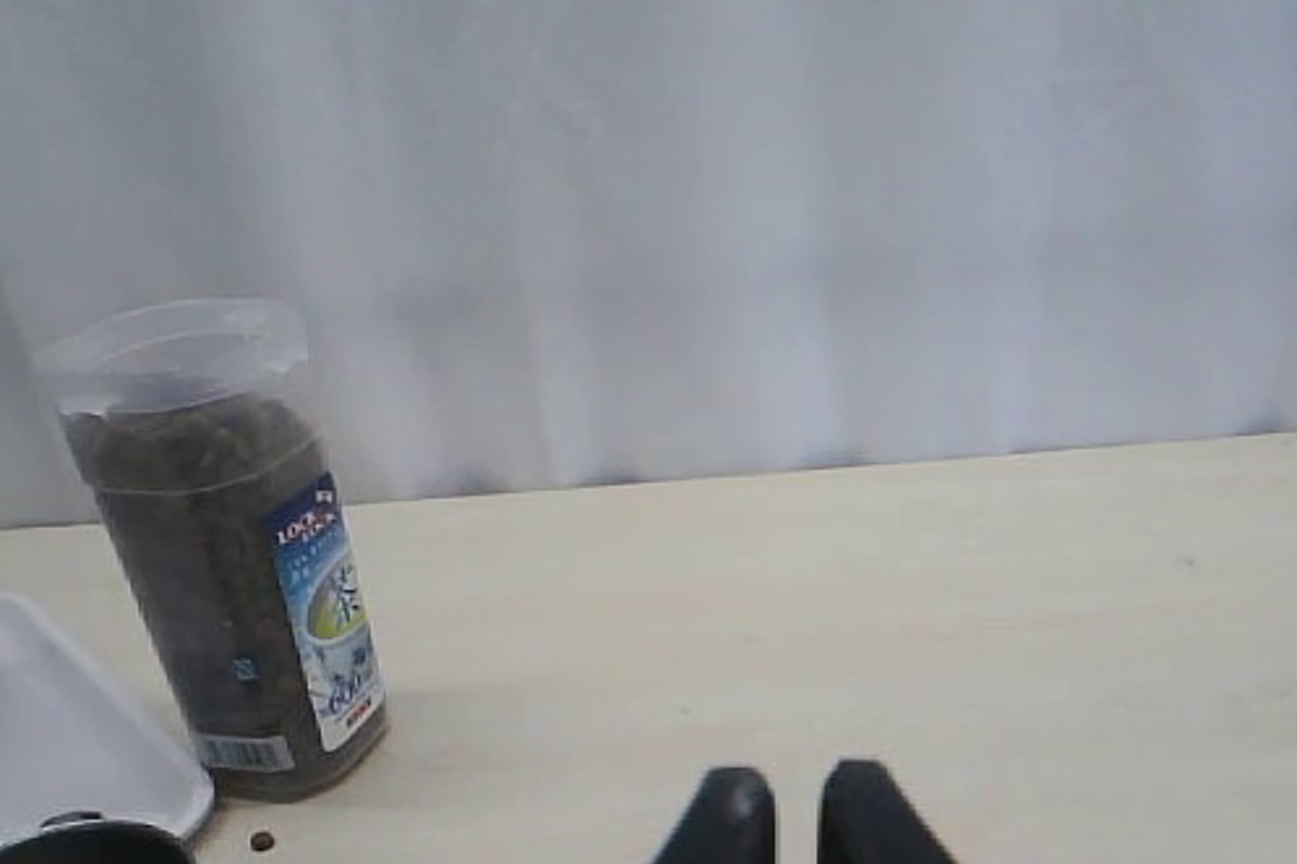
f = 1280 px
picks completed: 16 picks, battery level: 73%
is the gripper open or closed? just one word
open

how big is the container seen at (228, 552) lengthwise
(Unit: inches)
Roughly 7.2 in

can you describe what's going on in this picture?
a clear plastic jar filled with dark brown stuff stands on the left side of a pale wooden surface, with a white tray-like thing and part of something black near the bottom left corner. two dark gripper tips poke in from the bottom edge. a whitish curtain hangs across the back.

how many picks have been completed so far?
16 picks

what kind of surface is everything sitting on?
it's a light-colored wooden tabletop.

